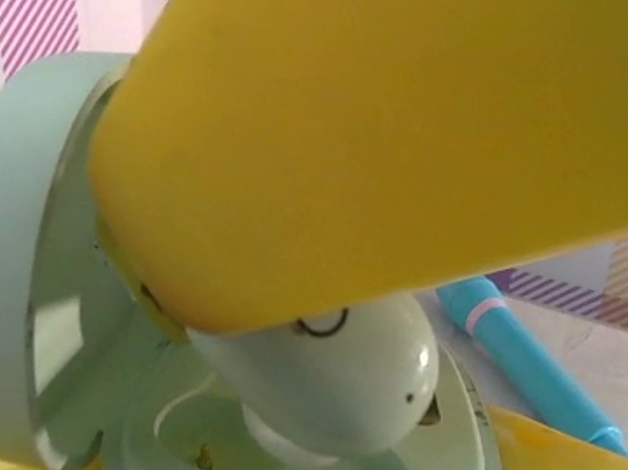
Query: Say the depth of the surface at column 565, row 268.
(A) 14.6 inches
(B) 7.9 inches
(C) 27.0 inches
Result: (C) 27.0 inches
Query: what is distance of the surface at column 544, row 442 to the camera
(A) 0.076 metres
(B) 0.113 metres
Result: (A) 0.076 metres
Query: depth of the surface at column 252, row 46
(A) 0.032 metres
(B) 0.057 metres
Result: (A) 0.032 metres
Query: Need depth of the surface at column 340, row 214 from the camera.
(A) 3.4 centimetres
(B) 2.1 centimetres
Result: (A) 3.4 centimetres
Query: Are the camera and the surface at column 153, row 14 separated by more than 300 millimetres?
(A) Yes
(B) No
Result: (A) Yes
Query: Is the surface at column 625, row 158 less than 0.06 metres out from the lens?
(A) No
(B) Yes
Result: (B) Yes
